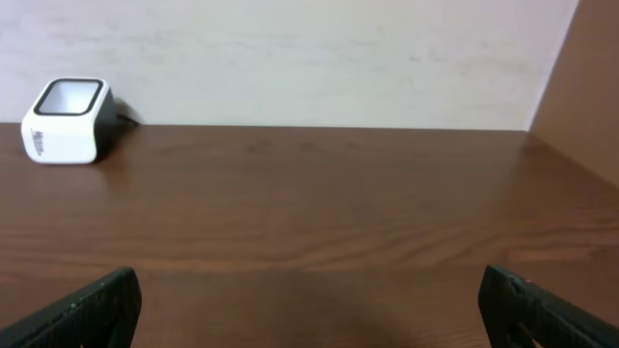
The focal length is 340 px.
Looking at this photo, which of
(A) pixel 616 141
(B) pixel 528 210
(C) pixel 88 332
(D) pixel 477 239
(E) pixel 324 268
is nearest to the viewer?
(C) pixel 88 332

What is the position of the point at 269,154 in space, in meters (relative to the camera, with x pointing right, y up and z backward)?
(-0.060, 0.029, -0.503)

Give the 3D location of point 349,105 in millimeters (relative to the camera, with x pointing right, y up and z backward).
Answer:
(70, 119, -591)

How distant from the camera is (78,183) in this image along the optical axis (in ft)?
1.34

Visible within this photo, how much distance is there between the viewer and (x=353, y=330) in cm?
26.3

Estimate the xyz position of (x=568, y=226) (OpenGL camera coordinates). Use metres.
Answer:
(0.304, -0.062, -0.397)

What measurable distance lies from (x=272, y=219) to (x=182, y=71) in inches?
12.22

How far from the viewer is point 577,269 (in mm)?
336

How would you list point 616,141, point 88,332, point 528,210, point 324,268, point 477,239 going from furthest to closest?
point 616,141
point 528,210
point 477,239
point 324,268
point 88,332

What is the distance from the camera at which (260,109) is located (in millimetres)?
577

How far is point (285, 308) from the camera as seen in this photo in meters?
0.28

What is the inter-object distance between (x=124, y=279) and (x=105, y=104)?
0.47 meters

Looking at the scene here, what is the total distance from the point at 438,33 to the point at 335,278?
0.44 m

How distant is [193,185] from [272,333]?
0.748 feet

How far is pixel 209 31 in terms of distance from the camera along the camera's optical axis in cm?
50.9

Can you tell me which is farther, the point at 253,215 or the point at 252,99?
the point at 252,99

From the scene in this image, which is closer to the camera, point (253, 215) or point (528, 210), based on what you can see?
point (253, 215)

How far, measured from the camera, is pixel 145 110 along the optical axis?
558mm

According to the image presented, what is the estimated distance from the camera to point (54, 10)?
47.6 cm

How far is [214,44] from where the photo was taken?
0.52 m

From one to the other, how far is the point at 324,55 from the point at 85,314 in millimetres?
527

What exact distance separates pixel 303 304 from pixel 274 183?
187 mm

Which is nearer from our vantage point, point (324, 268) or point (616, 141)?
point (324, 268)
